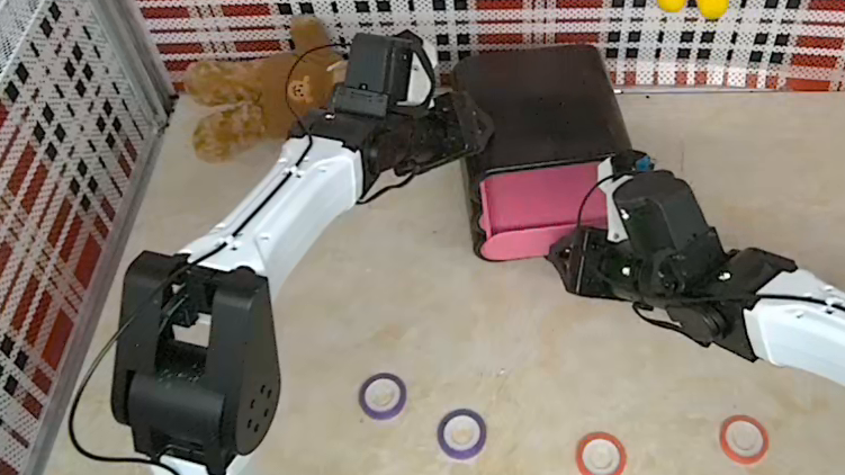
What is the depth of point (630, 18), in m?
1.208
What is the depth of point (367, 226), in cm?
110.9
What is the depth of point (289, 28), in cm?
117.7
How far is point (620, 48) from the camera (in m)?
1.255
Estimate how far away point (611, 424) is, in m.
0.916
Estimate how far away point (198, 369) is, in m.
0.543
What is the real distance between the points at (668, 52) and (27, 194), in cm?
88.2
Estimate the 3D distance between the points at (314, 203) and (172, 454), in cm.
19.9
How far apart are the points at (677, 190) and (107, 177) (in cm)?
84.9
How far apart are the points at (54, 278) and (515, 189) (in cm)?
58.1
